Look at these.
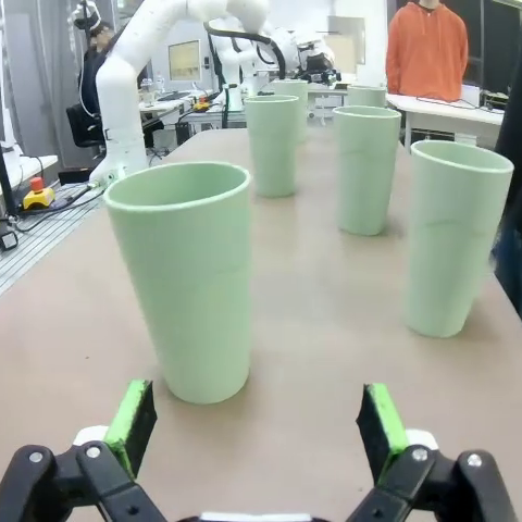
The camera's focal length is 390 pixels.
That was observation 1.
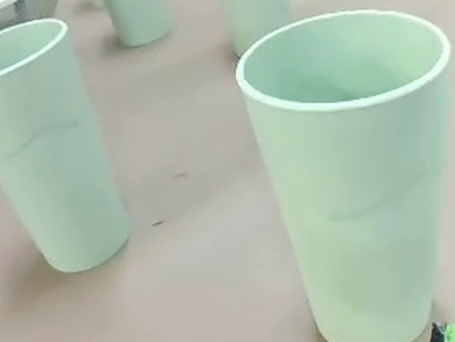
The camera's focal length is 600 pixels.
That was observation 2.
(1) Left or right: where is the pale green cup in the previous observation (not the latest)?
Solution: left
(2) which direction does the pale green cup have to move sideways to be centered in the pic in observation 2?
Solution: left
